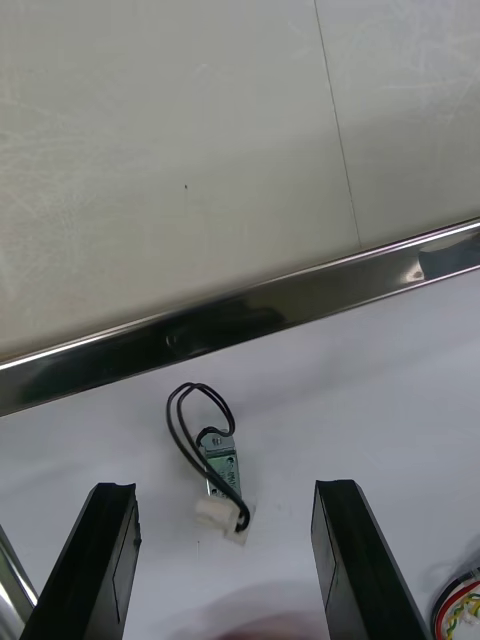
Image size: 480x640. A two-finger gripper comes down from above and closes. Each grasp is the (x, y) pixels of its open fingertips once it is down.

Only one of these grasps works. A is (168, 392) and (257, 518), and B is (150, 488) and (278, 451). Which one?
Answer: B

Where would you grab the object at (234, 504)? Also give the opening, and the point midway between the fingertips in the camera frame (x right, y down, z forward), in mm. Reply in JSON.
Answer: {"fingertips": [[134, 488], [297, 463]], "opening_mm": 52, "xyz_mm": [-4, 53, 125]}

